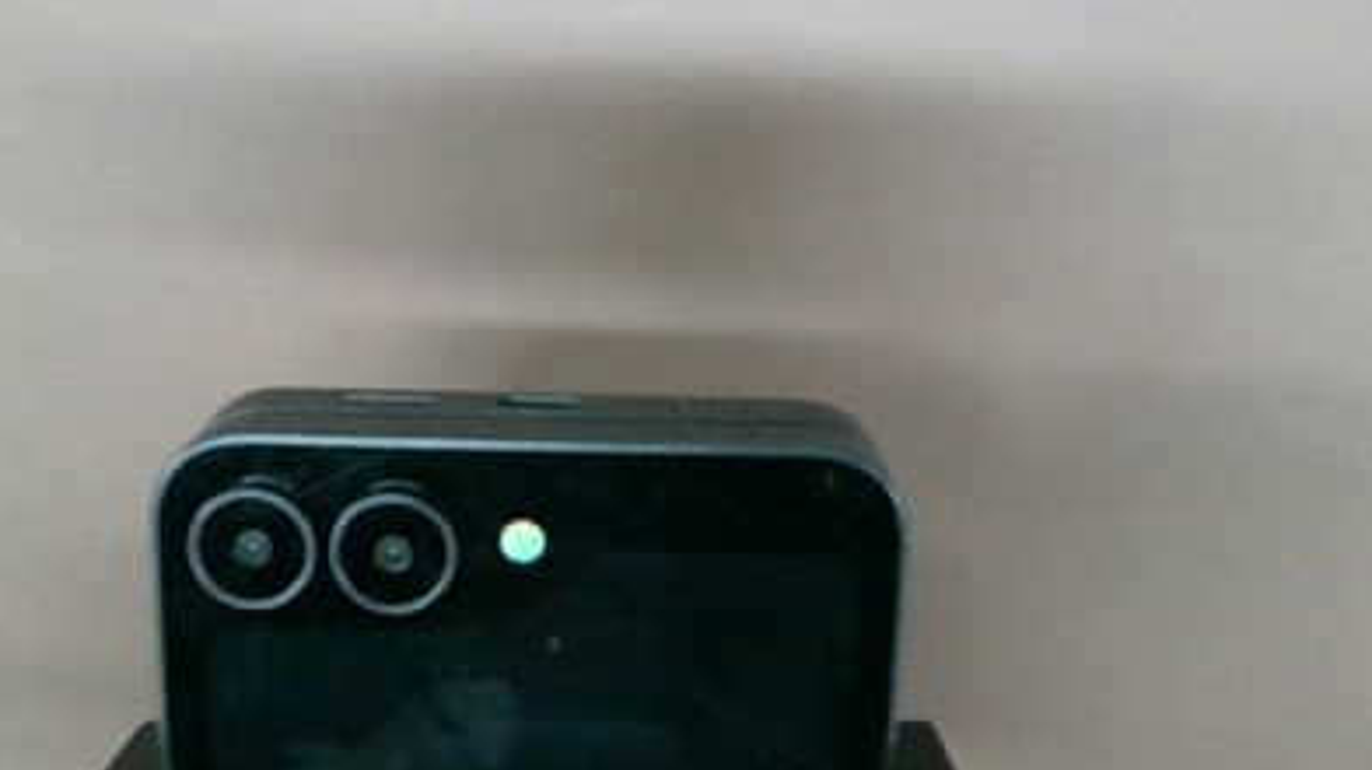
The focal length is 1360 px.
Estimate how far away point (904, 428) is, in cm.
21.4
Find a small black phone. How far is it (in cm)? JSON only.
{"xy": [533, 666], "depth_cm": 13.2}
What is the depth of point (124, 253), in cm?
21.5
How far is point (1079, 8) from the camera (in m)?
0.198
